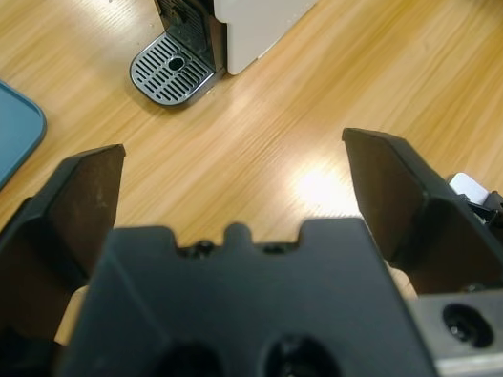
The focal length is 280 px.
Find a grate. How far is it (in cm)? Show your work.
Location: (167, 72)
Endpoints: (150, 98), (190, 51)
Size in pixels = √((190 − 150)² + (98 − 51)²) = 62 px
Actual size ≈ 7.4 cm
Depth = focal length × actual size / size in pixels = 280 × 7.4 / 62 = 33.4 cm
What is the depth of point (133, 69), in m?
0.33
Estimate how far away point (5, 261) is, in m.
0.07
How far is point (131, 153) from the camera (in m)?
0.33
